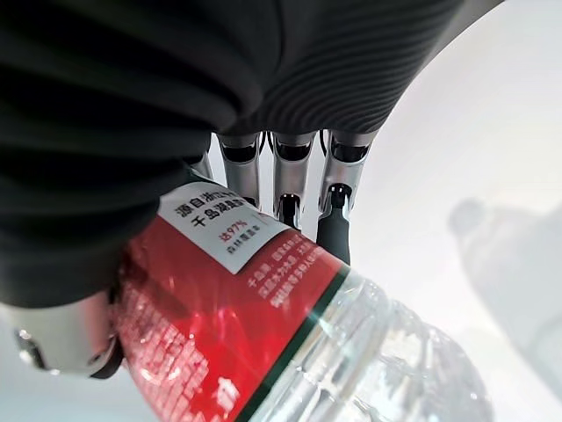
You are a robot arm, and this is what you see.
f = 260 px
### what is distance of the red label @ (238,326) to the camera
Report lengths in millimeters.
60

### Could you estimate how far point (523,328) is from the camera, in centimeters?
16.5

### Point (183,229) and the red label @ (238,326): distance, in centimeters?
2.9

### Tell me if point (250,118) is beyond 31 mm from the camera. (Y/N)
Y.

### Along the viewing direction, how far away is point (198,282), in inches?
2.5

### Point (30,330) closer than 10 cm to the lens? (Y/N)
Y.

